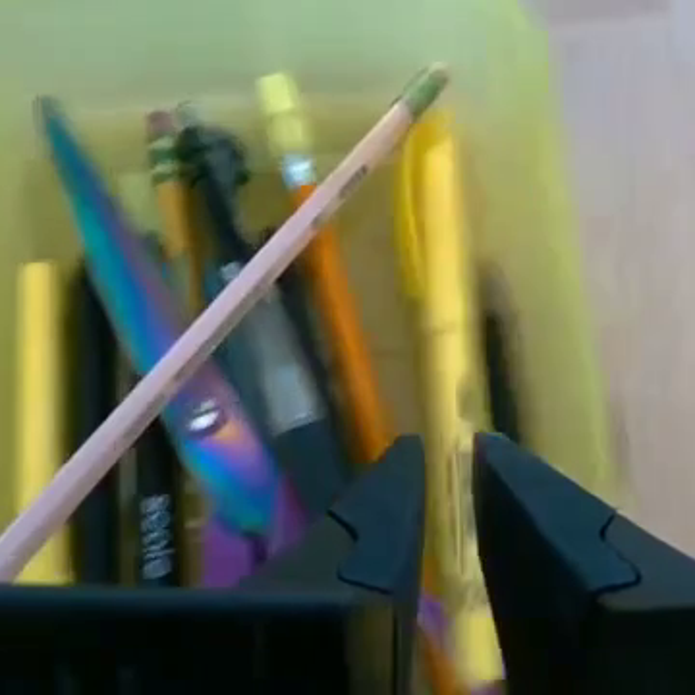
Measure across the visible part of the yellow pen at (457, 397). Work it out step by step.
Physical span: about 1.5 cm
Endpoints: (426, 401), (483, 395)
Apparent span = sqrt((483 - 426)^2 + (401 - 395)^2) = 57 px
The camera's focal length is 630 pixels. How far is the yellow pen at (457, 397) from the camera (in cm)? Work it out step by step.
Distance from the camera = focal length * physical span / apparent span = 630 * 1.5 / 57 = 16.6 cm
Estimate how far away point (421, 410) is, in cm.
16.5
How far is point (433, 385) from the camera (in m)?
0.161
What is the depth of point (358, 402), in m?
0.153
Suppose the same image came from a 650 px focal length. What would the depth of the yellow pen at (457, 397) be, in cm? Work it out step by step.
Distance from the camera = focal length * physical span / apparent span = 650 * 1.5 / 57 = 17.1 cm
